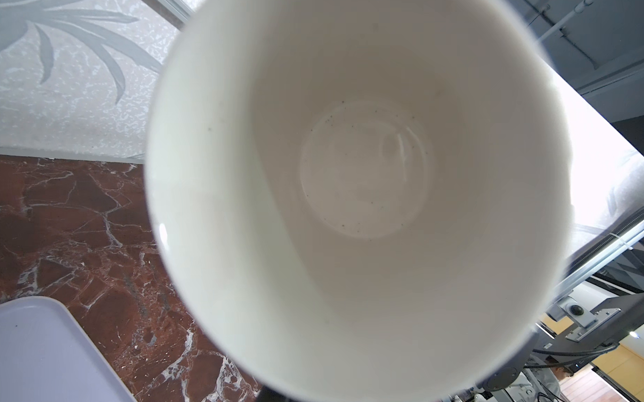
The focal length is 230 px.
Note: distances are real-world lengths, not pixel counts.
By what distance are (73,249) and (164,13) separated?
1.493 ft

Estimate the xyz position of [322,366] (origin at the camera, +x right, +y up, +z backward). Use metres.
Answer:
(0.000, -0.040, -0.060)

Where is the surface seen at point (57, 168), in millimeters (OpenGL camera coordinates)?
(-531, 61, -468)

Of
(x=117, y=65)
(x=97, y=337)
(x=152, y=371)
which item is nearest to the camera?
(x=97, y=337)

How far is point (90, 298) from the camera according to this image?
36.7cm

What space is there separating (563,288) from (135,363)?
3.035 ft

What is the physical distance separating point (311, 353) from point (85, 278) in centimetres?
50.3

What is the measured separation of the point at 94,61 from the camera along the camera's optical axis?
0.45 m

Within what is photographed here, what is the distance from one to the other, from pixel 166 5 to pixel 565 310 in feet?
3.67

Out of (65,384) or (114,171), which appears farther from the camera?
(114,171)

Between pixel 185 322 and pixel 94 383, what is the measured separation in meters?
0.15

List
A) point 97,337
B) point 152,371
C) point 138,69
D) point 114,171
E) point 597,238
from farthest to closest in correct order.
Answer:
1. point 597,238
2. point 114,171
3. point 138,69
4. point 152,371
5. point 97,337

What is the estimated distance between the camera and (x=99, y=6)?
402mm

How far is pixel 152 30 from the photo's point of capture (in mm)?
487

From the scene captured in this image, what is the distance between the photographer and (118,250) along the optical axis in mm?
451

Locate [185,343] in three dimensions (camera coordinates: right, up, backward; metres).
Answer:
(-0.248, -0.241, -0.429)

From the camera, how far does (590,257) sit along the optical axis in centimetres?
59.0

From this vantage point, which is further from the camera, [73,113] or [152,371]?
[73,113]

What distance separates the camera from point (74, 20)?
15.42 inches

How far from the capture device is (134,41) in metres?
0.48

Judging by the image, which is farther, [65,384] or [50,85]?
[50,85]

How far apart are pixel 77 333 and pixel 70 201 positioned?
0.26m

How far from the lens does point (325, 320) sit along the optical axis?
0.246ft
